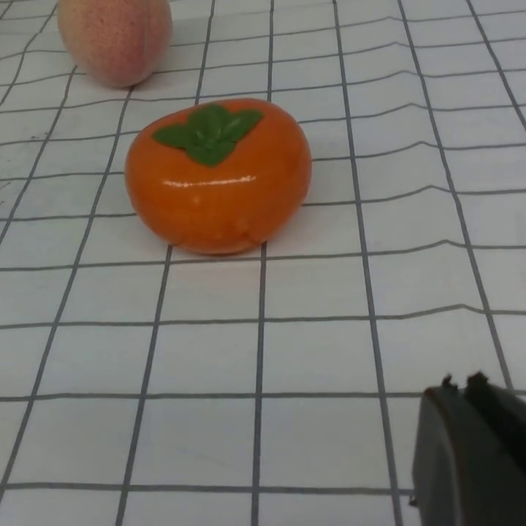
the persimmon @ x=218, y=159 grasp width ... 8.4 cm
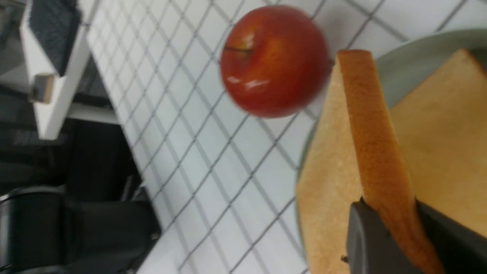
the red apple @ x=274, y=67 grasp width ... 7.8 cm
